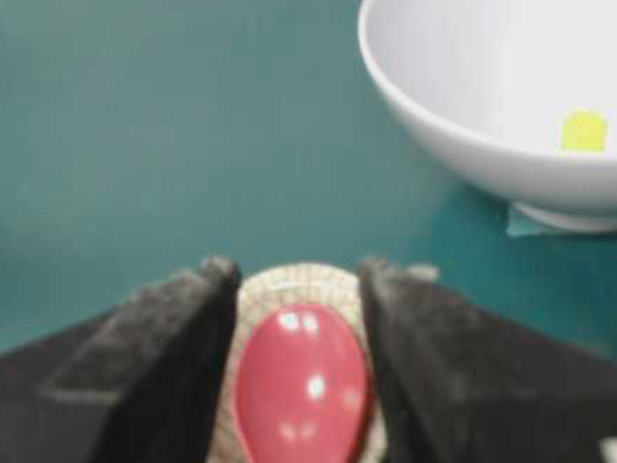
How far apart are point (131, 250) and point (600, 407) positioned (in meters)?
0.276

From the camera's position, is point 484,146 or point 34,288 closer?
point 484,146

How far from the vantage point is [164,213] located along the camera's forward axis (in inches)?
14.08

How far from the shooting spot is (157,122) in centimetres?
40.1

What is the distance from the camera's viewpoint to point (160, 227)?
35.2cm

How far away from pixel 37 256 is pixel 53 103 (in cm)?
10.1

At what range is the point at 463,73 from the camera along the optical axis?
0.348 meters

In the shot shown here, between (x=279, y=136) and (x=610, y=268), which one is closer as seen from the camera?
(x=610, y=268)

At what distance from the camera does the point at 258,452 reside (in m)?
0.253

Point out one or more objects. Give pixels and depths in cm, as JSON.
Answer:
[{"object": "bowl", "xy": [474, 111], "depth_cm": 34.4}, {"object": "spoon", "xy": [299, 413], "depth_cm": 26.3}]

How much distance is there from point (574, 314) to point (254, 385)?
106 mm

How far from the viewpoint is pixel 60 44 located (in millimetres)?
461

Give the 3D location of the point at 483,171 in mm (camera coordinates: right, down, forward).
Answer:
(51, -17, 264)

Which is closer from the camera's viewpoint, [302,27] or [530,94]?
[530,94]

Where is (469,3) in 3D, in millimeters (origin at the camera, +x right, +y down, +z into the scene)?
(62, -87, 351)

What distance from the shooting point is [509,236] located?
12.65 inches

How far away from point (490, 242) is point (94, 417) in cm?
25.0

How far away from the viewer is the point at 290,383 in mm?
269
